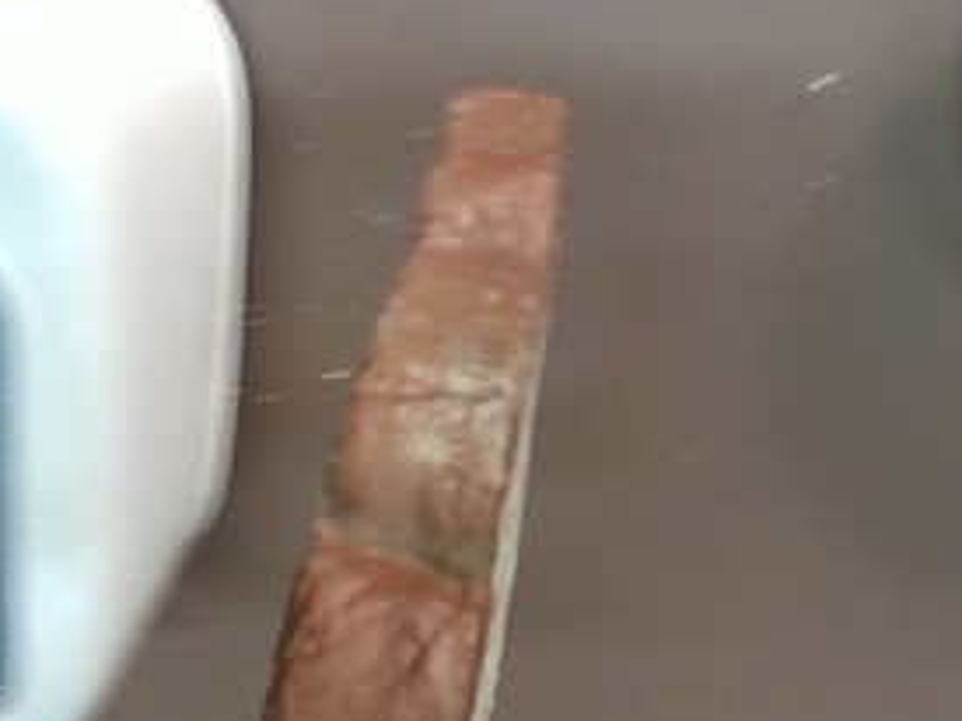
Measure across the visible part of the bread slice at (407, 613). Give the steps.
Physical span ≈ 2.1 cm
Edges: (290, 602), (503, 623)
Apparent span = sqrt((503 - 290)^2 + (623 - 602)^2) = 214 px
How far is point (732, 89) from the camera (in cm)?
45.4
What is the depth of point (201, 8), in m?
0.426
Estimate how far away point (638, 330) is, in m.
0.491
